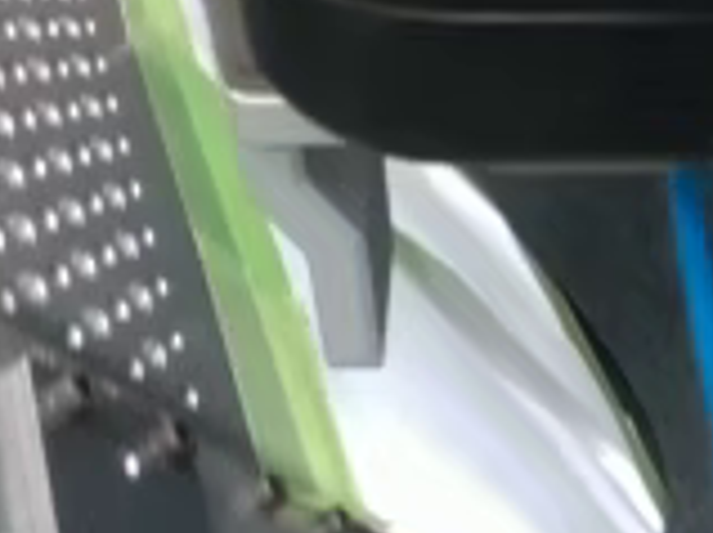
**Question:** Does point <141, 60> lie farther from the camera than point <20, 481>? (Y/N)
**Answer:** Y

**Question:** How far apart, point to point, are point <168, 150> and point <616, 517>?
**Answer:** I get 34.2 centimetres.

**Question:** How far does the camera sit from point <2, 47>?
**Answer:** Approximately 39.1 centimetres.

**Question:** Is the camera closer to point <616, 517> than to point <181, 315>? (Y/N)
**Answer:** N

